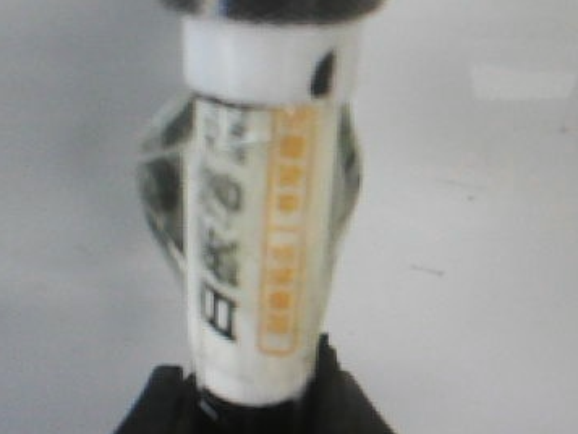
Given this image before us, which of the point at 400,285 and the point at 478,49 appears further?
the point at 400,285

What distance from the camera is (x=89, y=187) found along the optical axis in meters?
0.143

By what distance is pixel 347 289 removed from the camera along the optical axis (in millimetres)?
172

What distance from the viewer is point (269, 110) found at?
0.284 ft

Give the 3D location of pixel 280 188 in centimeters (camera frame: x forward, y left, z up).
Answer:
(9.1, 0.1, 0.3)

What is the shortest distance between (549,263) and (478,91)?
5.1cm

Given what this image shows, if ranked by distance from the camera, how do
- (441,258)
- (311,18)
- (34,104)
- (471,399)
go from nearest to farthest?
1. (311,18)
2. (34,104)
3. (441,258)
4. (471,399)

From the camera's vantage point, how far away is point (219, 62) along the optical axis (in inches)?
3.33

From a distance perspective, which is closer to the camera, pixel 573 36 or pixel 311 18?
pixel 311 18

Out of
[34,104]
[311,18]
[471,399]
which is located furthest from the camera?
[471,399]

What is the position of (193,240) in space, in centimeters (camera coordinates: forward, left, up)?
(9.9, 1.2, -0.3)

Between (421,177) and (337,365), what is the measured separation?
46 mm

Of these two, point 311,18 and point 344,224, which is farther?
point 344,224

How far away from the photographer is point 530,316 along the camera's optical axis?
18.3 centimetres

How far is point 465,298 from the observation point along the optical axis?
0.579 feet

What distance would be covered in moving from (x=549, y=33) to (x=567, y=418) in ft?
0.413

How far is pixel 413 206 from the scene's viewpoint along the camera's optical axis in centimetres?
15.5

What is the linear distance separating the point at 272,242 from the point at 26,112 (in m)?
0.058

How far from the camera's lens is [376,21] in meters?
0.125

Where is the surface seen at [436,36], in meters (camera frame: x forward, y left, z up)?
(0.128, -0.023, 0.028)

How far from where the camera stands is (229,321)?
0.100m
